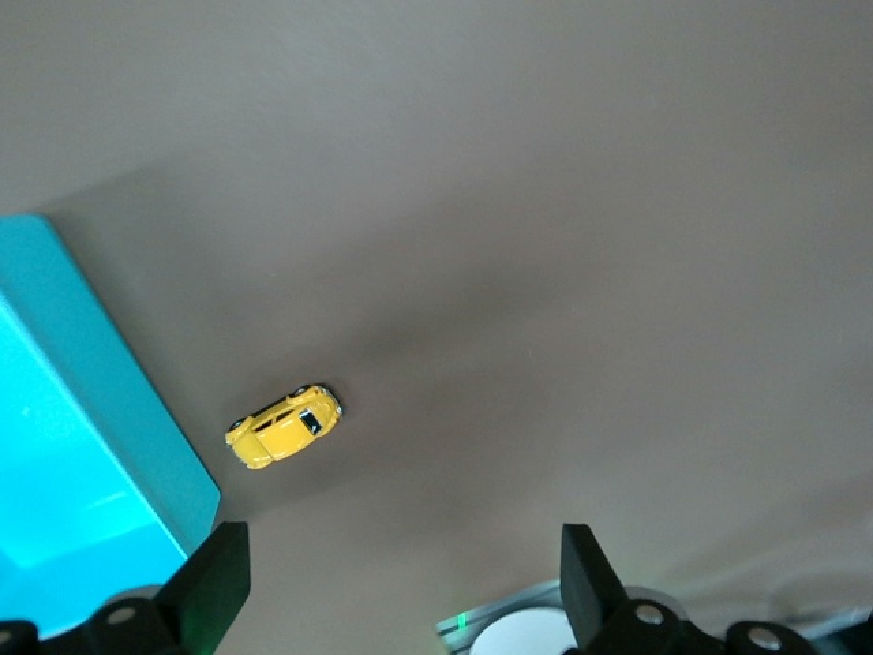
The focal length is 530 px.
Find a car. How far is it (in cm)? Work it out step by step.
Position in the image: (283, 426)
Endpoints: (235, 454), (338, 400)
Apparent span = √((338 − 235)² + (454 − 400)²) = 116 px
Real span ≈ 9.9 cm
Depth = focal length × real span / apparent span = 530 × 9.9 / 116 = 45.2 cm
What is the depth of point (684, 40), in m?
0.397
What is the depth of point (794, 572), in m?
0.622
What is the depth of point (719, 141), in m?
0.428
